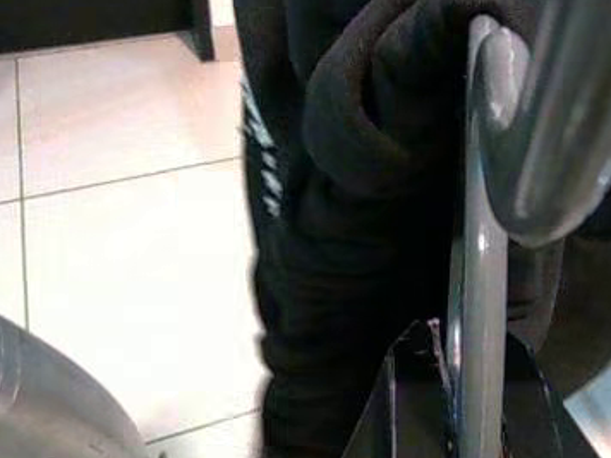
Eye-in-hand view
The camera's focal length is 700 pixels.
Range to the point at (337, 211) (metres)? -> about 0.117 m
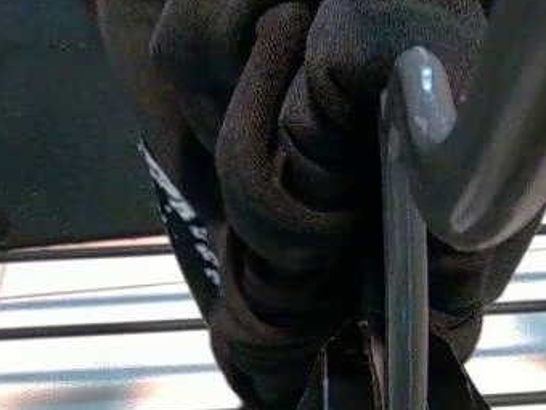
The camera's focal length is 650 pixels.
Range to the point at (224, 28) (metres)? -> about 0.101 m
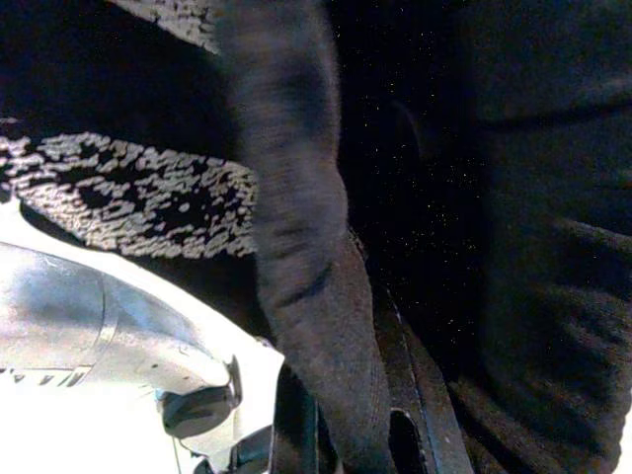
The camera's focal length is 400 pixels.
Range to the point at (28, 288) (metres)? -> about 0.251 m
